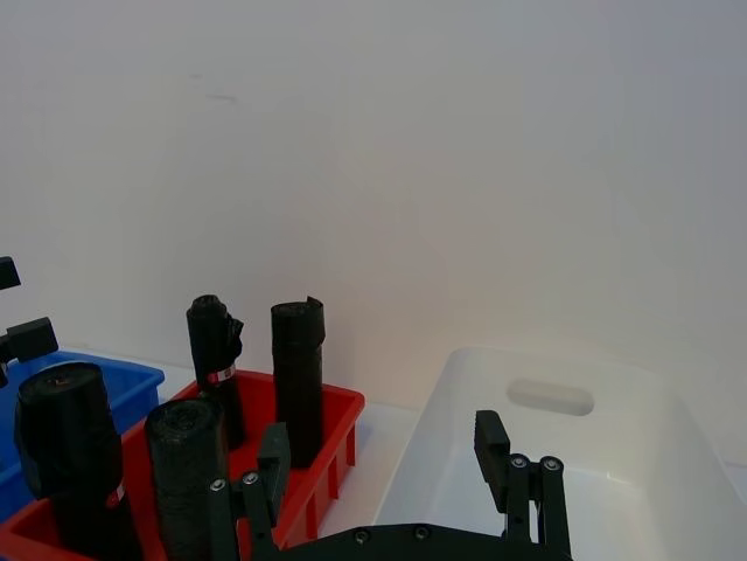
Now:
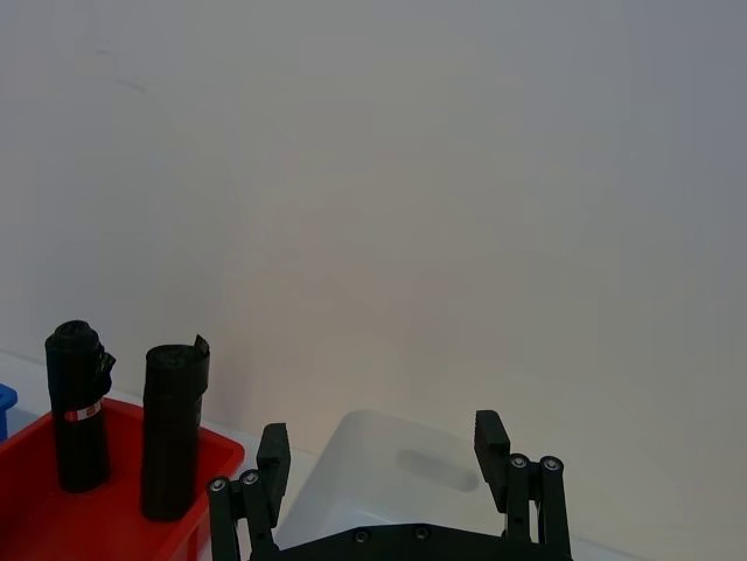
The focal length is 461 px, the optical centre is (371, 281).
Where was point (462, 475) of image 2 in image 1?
[579, 398]
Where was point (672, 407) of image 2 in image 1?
out of view
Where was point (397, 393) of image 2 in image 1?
[496, 334]
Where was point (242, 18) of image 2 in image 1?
[310, 16]
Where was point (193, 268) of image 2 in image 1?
[292, 248]
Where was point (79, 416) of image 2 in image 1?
[220, 377]
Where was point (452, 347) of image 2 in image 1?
[543, 279]
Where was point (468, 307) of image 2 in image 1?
[553, 236]
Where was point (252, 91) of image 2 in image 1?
[327, 77]
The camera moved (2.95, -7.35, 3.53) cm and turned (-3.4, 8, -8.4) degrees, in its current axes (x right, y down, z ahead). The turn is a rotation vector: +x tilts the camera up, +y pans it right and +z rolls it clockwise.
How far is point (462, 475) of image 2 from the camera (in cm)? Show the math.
Match in image 1: (579, 398)
Lens distortion: small
Without the rotation = (579, 398) rotated by (3.4, -8, 8.4) degrees = (488, 387)
Disparity in y = 387 - 475 = -88 px
Pixels from centre = 387 - 281 = 106 px
Depth = (focal length * move down - pixels from centre * move ahead) / disparity = (461 * (-7.35) - 106 * 3.53) / (-88) = (-3388.35 - 374.18) / (-88) = -3762.53 / (-88) = 42.8 cm
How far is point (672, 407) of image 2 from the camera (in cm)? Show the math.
Match in image 1: out of view, so can't triangulate
Depth by eye ~ 41.2 cm
